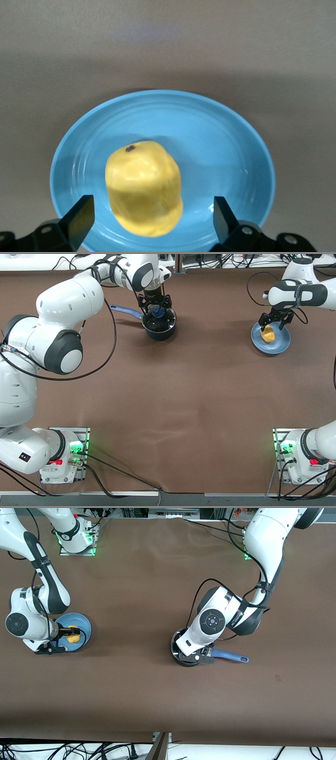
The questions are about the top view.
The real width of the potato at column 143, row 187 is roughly 0.06 m.
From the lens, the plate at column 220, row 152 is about 0.18 m away.
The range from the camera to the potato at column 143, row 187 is 0.15 m.
